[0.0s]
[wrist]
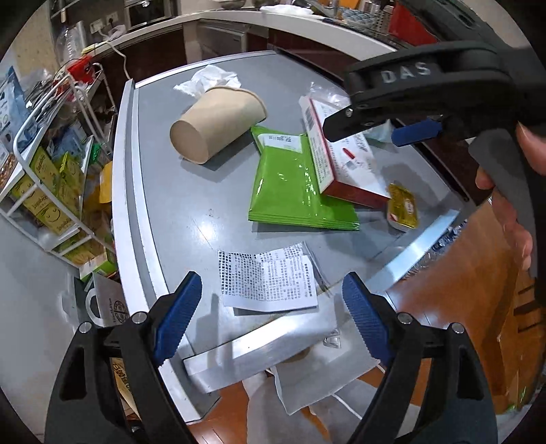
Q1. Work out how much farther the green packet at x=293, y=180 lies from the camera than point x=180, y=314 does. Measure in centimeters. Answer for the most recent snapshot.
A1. 9.1 cm

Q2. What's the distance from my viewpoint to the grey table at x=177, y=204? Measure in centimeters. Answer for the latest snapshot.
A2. 17.9 cm

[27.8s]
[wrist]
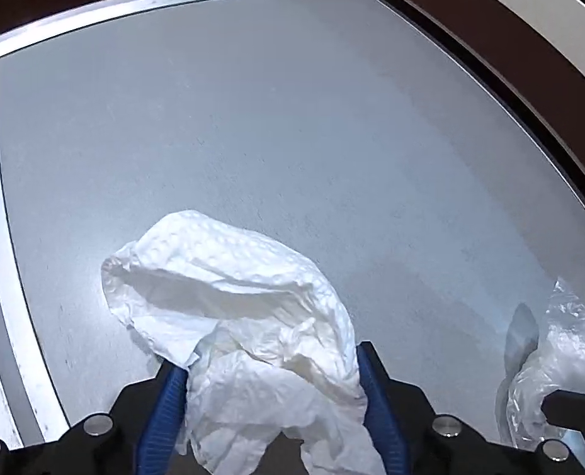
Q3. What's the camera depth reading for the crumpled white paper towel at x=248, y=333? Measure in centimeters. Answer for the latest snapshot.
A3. 10.1 cm

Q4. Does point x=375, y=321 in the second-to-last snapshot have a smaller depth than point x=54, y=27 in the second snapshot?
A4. Yes

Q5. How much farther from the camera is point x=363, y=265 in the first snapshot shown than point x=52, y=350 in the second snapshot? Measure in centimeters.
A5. 3.7 cm

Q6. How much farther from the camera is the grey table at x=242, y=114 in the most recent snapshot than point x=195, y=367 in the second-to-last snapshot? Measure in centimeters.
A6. 9.2 cm

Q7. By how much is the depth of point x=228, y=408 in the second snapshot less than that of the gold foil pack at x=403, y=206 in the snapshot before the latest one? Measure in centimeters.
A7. 8.0 cm

